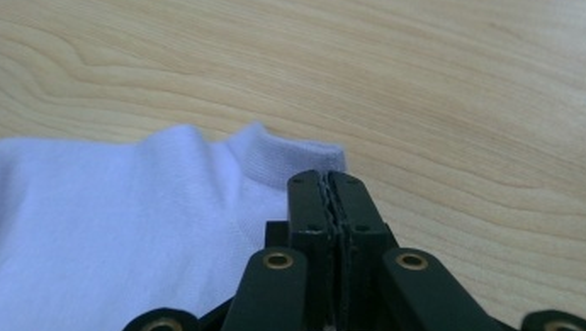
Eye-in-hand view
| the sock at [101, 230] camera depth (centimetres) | 12.3 |
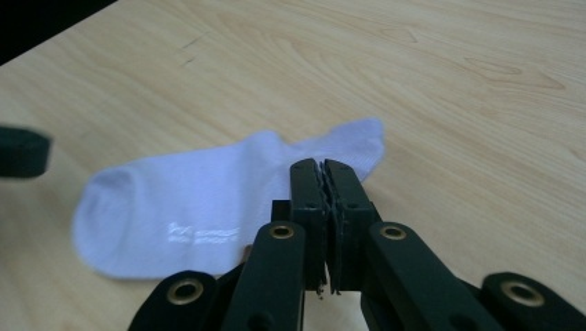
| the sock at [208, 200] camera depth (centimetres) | 16.6 |
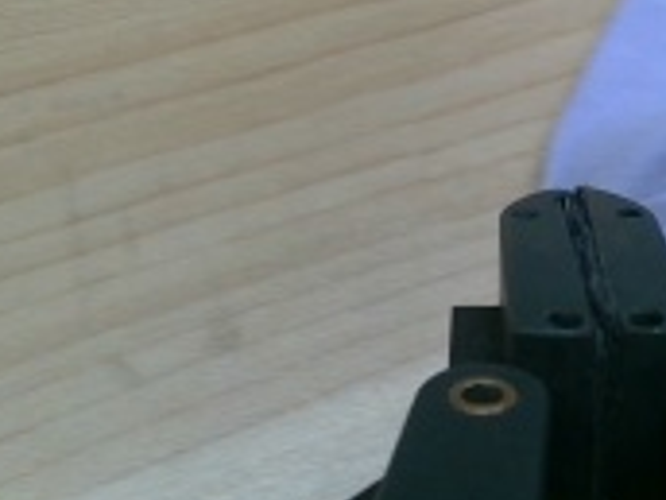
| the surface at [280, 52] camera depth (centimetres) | 16.1 |
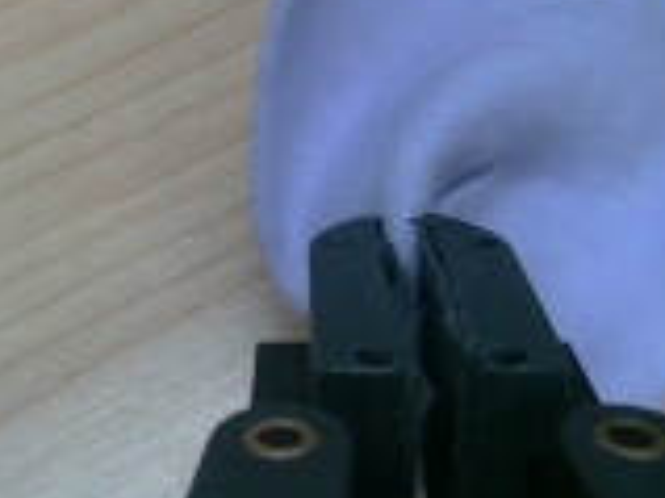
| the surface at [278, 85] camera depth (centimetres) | 11.1 |
